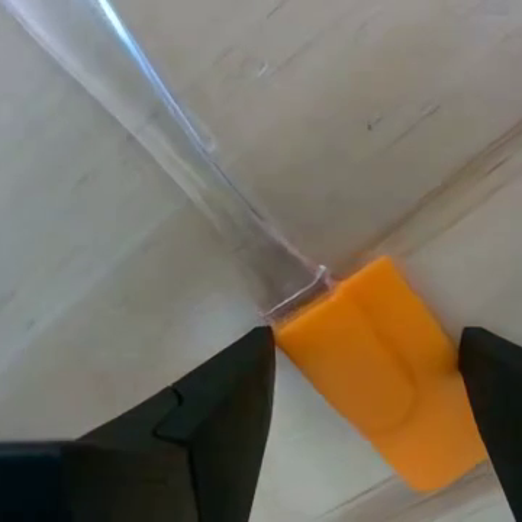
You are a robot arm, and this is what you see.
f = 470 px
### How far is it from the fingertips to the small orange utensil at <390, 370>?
1.3 cm

